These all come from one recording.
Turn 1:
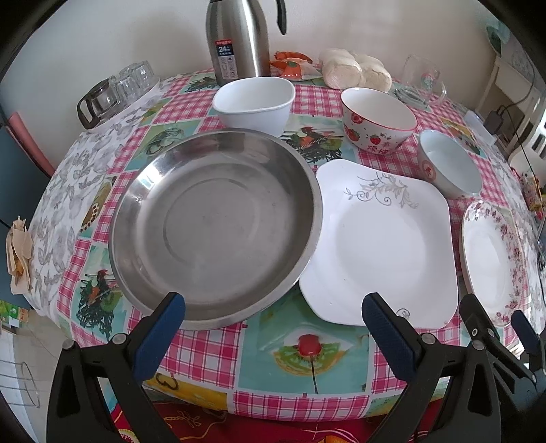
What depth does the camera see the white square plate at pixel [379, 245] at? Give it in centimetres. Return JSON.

{"answer_cm": 19.5}

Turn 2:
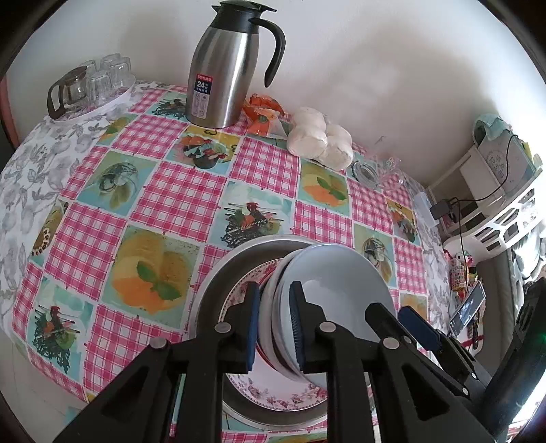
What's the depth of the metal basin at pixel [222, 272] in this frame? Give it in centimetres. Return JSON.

{"answer_cm": 20.7}

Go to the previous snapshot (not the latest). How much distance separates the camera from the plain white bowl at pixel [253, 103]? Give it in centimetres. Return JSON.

{"answer_cm": 29.0}

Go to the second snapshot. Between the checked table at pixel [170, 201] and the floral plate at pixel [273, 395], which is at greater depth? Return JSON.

{"answer": "checked table"}

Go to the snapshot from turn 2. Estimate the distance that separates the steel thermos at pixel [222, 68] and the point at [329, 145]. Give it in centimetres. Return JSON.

{"answer_cm": 25.7}

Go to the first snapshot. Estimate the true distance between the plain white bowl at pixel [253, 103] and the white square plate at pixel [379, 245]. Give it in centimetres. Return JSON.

{"answer_cm": 28.0}

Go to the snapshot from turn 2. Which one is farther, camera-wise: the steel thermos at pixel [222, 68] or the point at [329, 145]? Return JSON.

{"answer": "point at [329, 145]"}

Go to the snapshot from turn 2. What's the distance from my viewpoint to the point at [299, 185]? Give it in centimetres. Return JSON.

{"answer_cm": 38.5}

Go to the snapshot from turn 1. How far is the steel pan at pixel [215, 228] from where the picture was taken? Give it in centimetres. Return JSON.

{"answer_cm": 22.0}

